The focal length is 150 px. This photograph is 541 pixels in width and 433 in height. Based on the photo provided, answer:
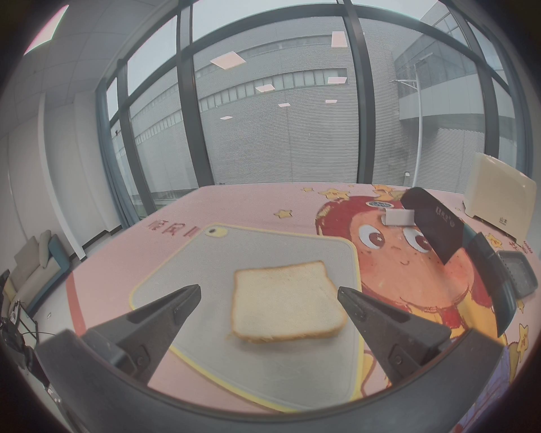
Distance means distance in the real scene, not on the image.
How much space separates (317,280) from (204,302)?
119 mm

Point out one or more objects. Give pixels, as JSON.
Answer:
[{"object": "black knife", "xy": [433, 224]}]

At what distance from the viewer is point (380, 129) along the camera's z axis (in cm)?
80.2

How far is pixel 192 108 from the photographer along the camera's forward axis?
1097 mm

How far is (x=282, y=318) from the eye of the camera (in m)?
0.106

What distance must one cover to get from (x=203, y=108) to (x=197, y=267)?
1589 millimetres

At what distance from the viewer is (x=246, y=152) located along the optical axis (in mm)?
1269

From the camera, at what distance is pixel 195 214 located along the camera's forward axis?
0.348 metres

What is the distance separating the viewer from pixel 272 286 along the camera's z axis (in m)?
0.136

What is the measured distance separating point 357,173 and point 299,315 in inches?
48.98

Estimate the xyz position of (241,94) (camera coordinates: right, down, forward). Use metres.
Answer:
(-0.238, -1.044, 1.019)

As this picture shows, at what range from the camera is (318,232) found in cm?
22.7

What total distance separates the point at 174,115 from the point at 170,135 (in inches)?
9.63

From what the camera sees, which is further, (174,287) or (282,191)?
(282,191)

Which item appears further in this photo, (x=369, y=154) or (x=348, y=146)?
(x=348, y=146)

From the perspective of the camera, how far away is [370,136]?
790mm

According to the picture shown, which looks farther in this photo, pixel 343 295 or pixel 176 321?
pixel 343 295

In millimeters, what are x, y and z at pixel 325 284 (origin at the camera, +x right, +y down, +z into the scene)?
(54, 66, 127)
